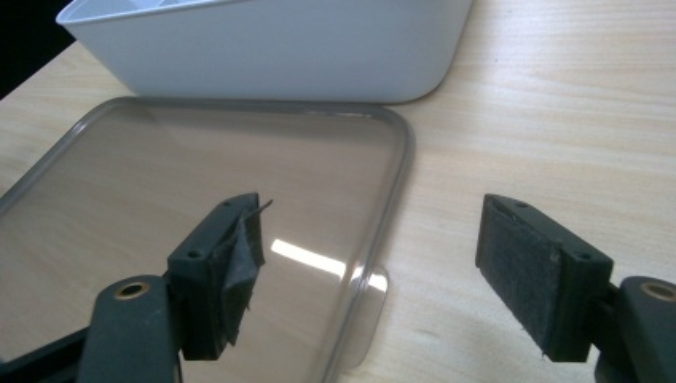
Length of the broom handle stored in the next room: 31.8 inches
(1) Pixel column 243, row 189 farther than pixel column 496, row 136 by, in meters? Return JSON.
Solution: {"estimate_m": 0.03}
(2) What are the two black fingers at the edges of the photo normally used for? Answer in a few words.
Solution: Gripping and holding objects
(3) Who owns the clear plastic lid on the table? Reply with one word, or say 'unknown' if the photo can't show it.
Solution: Unknown
(4) Is the gap between the camera and the tray @ column 279, row 55 smaller than 0.55 metres? Return JSON.
Solution: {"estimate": true}
(5) Tell me which of pixel column 609, row 18 and pixel column 177, row 35 sits nearer to the lens. Return JSON.
Solution: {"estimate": "pixel column 609, row 18"}
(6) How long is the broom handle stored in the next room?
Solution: The broom handle is 31.8 inches long.
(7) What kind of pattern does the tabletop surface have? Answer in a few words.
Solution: Light wood grain
